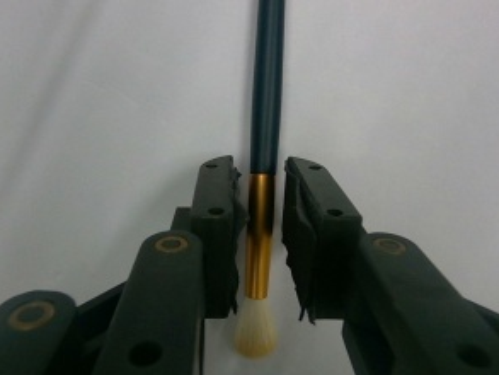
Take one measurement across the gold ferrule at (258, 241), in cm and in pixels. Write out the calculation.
Physical span ≈ 3.6 cm
Edges: (256, 299), (262, 174)
Apparent span = sqrt((262 - 256)^2 + (299 - 174)^2) = 125 px
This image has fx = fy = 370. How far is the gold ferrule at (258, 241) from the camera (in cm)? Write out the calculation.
Distance from the camera = focal length * physical span / apparent span = 370 * 3.6 / 125 = 10.7 cm
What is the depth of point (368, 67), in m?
0.111
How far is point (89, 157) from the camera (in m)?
0.102
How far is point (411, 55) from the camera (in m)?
0.112
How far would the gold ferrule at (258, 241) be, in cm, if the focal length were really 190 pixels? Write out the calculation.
Distance from the camera = focal length * physical span / apparent span = 190 * 3.6 / 125 = 5.5 cm
